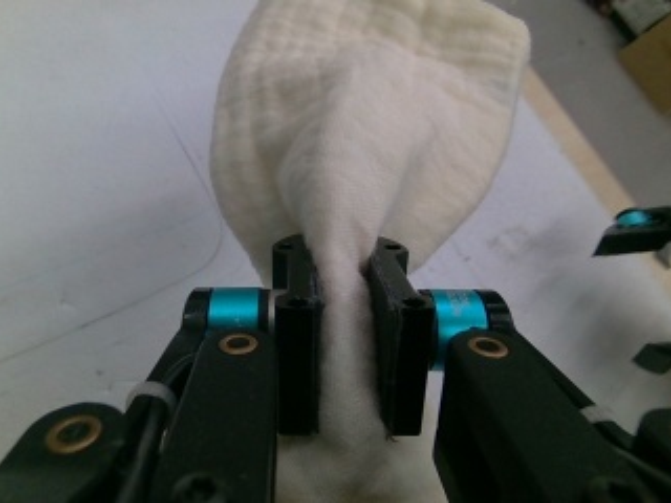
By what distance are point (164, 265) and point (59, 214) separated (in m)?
0.046

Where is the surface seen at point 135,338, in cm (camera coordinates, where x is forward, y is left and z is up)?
(17.0, 7.8, -3.4)

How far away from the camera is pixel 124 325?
170mm

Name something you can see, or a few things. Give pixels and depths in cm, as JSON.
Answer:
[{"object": "cloth", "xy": [372, 116], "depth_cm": 10.3}]

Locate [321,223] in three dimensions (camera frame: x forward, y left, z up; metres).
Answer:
(0.095, 0.003, 0.006)

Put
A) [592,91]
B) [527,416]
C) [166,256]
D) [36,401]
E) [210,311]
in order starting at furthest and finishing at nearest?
[592,91], [166,256], [36,401], [210,311], [527,416]

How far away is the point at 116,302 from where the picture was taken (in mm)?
171

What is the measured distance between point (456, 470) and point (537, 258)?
0.289m

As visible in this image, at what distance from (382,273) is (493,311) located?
21mm

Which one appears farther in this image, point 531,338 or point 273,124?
point 531,338

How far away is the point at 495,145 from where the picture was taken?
130 mm

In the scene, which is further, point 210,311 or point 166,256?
point 166,256

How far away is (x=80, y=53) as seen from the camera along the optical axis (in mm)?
208

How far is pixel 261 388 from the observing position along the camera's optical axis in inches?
2.35

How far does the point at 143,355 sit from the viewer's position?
0.553ft

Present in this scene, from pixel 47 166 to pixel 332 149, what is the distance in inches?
5.69

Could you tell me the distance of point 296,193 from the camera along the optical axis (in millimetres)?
100

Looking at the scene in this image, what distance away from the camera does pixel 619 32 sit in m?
2.867
